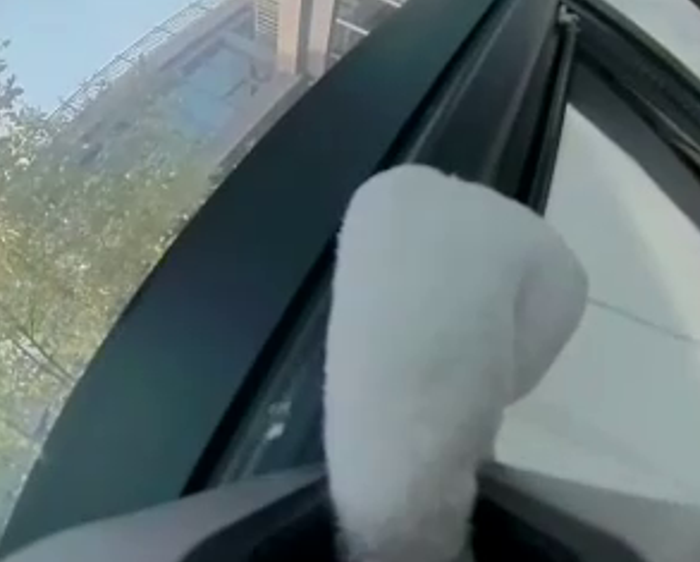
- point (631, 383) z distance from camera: 0.272 m
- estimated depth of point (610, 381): 0.266 m
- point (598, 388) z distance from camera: 0.261 m
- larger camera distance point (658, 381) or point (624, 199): Point (624, 199)
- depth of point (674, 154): 0.357 m
